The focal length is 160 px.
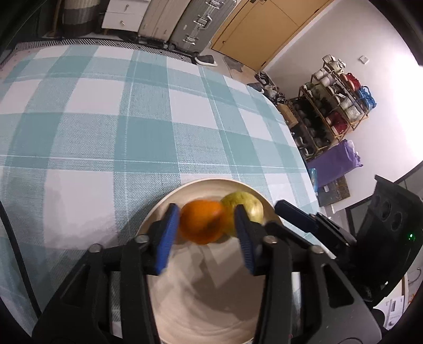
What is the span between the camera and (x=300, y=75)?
1.618m

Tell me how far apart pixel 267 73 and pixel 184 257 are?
2599mm

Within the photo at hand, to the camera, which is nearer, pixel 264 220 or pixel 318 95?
pixel 264 220

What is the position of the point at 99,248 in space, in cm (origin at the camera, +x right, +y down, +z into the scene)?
(-5.7, 4.4, 6.4)

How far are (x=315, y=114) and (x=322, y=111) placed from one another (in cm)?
14.1

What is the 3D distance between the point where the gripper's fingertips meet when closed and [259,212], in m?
0.052

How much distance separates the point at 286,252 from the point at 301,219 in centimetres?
10.8

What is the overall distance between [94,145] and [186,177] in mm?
107

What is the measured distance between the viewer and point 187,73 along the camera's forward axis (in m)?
0.279

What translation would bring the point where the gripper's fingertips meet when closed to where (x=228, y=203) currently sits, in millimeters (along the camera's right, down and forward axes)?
(20, 1, 18)

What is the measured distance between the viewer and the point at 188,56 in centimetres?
123.2

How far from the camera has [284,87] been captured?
185.3cm

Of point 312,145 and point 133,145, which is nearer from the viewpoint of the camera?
point 133,145

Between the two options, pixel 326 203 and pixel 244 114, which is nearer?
pixel 244 114

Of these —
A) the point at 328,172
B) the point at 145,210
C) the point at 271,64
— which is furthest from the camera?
the point at 271,64

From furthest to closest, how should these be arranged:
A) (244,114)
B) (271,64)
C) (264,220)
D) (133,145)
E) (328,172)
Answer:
(271,64) > (328,172) > (244,114) > (264,220) > (133,145)

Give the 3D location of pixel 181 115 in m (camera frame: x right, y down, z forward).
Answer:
(-0.036, -0.070, 0.219)

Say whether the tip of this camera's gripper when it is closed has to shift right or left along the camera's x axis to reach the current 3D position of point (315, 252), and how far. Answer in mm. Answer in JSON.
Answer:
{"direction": "right", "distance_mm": 54}

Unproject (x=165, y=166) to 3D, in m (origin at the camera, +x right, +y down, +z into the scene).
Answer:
(-0.045, 0.001, 0.172)

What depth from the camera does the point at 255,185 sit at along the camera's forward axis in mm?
231

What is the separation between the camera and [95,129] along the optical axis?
14.4 centimetres

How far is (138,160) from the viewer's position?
0.519ft

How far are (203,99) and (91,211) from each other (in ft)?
0.774

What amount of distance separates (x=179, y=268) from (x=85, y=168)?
129 mm

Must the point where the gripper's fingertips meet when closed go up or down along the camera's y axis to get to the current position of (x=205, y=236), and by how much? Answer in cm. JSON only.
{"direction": "down", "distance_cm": 2.2}

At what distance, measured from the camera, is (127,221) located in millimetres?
127

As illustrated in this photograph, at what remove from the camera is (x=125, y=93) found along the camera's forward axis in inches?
7.29
